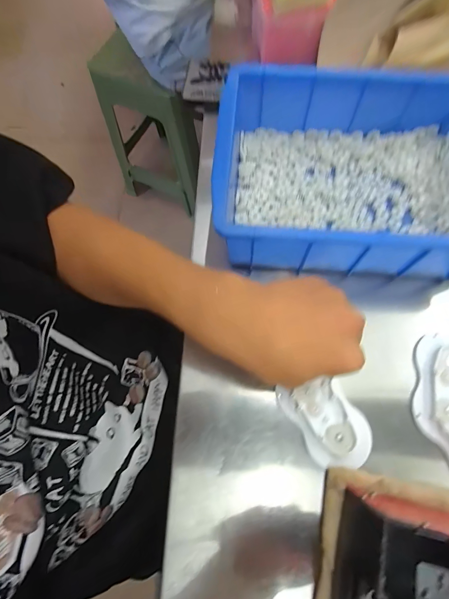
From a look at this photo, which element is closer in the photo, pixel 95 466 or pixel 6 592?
pixel 6 592

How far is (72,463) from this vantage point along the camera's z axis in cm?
27.4

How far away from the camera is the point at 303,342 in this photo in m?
0.198

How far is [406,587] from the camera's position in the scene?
16.6cm

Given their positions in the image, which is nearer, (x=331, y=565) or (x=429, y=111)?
(x=331, y=565)

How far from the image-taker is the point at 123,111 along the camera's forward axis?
1419 mm

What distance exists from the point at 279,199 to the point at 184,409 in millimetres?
415

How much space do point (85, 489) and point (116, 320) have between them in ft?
0.600

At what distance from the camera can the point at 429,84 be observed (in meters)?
0.315

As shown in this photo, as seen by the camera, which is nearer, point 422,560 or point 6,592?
point 422,560

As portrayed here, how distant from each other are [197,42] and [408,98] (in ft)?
1.986

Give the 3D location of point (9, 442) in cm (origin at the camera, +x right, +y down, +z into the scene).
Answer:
(-15.9, 10.8, 22.4)

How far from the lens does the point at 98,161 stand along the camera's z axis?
5.500ft

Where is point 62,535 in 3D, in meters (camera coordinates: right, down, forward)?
(-0.163, 0.241, 0.297)

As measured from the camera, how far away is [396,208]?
0.347 m

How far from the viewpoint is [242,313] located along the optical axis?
0.201 meters

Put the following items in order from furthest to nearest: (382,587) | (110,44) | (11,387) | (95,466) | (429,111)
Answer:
(110,44) > (429,111) > (95,466) > (11,387) > (382,587)

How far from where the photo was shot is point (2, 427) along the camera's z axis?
8.64 inches

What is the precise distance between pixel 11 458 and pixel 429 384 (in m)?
0.372

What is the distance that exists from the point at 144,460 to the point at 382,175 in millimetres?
434

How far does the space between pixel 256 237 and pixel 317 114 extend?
212 mm

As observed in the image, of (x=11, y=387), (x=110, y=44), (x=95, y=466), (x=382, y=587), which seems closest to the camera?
(x=382, y=587)

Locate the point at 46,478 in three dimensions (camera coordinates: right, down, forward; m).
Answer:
(-0.158, 0.162, 0.265)
